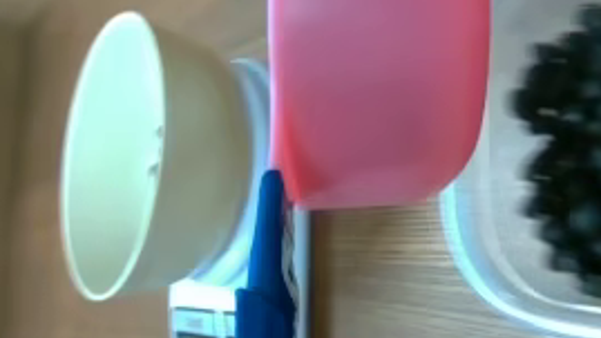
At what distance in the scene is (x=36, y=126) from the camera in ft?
3.394

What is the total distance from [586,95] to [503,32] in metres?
0.032

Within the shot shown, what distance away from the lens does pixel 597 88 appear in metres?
0.213

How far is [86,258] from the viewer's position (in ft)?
1.507

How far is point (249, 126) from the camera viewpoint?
15.91 inches

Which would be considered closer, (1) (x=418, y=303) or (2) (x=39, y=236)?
(1) (x=418, y=303)

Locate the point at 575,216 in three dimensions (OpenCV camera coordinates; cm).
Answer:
(7.9, 1.3, 21.2)

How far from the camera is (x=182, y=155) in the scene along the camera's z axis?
14.20 inches

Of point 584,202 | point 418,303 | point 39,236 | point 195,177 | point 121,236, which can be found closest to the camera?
point 584,202

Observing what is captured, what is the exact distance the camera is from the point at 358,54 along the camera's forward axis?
12.4 cm

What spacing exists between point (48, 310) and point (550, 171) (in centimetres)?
79.4

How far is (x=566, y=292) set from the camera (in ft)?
0.671

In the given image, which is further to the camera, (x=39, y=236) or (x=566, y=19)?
(x=39, y=236)

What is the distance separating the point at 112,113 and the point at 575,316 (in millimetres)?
363

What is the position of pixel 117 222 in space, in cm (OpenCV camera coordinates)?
(-12.4, 3.6, 48.5)

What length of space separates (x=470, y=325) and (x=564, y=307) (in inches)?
4.64

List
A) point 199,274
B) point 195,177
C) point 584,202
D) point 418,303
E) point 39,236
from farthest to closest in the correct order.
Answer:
point 39,236
point 199,274
point 195,177
point 418,303
point 584,202

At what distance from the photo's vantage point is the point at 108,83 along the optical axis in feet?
1.559

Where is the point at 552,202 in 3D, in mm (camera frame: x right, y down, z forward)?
(75, 10, 219)

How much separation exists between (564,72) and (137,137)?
33.3 centimetres

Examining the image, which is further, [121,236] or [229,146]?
[121,236]

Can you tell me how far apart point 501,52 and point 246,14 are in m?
0.309

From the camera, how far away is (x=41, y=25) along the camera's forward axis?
3.506 feet
